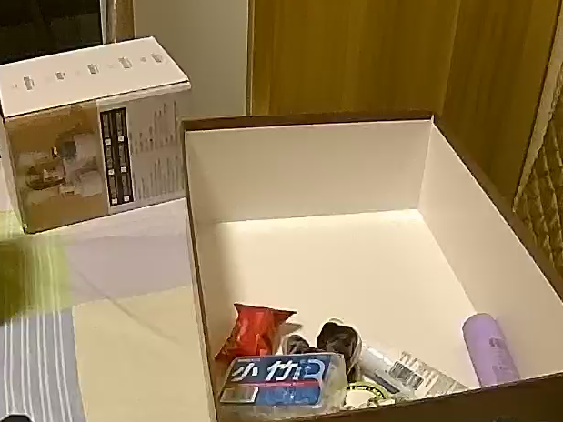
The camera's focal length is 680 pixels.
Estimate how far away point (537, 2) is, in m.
0.905
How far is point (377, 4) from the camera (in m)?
0.819
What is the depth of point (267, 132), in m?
0.607
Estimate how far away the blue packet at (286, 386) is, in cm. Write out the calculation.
Actual span ≈ 8.7 cm
Endpoints: (221, 392), (346, 381)
Span in the image = sqrt((346 - 221)^2 + (392 - 381)^2) = 125 px
Distance = focal length * actual span / span in the image = 680 * 8.7 / 125 = 47.3 cm
